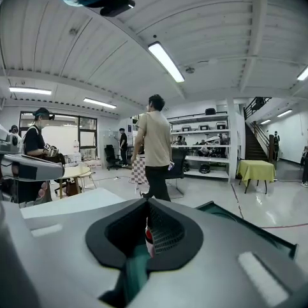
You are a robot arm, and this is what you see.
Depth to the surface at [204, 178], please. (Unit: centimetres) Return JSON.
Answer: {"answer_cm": 282.8}
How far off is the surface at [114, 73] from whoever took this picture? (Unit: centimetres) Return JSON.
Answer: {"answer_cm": 193.4}
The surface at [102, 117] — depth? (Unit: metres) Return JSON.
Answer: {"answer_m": 4.639}
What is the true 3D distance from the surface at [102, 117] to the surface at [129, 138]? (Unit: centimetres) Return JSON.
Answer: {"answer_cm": 202.4}
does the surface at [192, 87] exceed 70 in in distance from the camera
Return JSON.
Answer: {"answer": true}
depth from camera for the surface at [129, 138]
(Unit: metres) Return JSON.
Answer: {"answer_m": 5.840}
